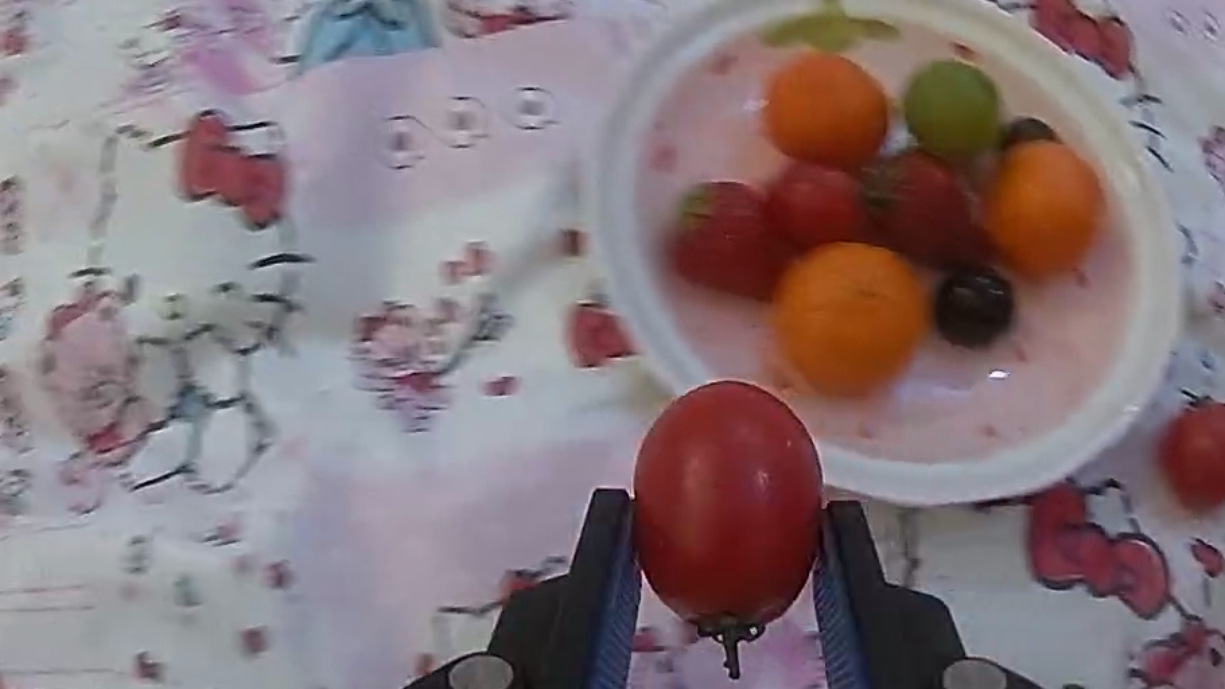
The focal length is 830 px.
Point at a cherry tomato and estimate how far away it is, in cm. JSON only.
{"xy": [1206, 454], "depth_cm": 22.4}
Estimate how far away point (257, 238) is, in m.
0.228
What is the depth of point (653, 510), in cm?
11.6
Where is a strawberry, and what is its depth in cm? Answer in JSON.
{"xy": [728, 246], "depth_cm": 24.0}
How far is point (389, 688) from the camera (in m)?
0.183
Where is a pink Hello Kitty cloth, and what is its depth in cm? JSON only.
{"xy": [152, 454], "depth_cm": 20.6}
